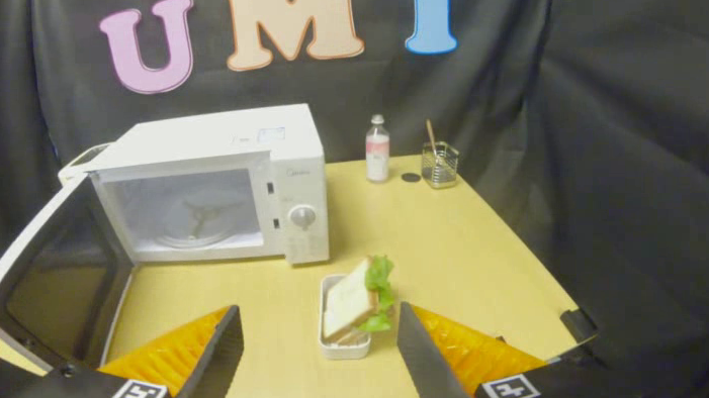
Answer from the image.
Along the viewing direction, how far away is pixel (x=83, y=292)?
0.345 m
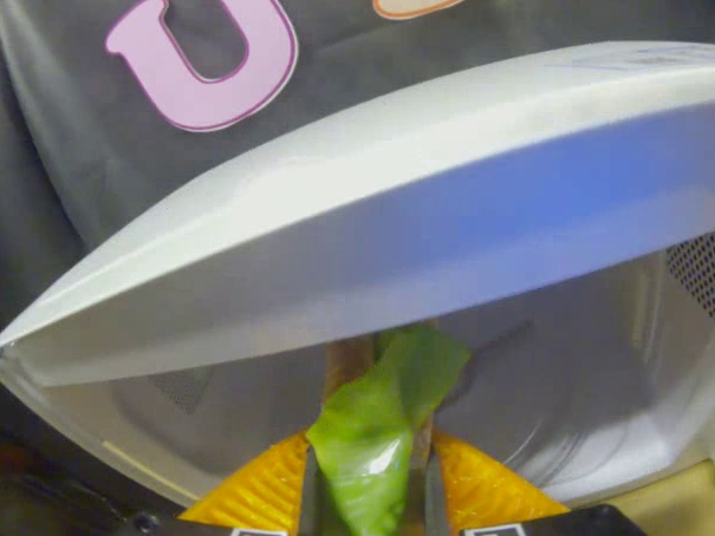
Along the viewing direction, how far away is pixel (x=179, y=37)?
0.403 m
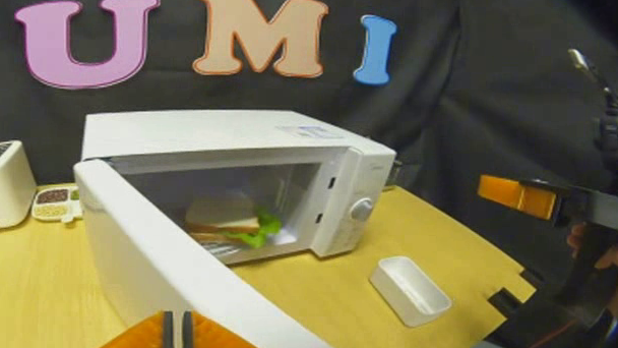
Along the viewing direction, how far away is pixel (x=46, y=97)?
0.512 m
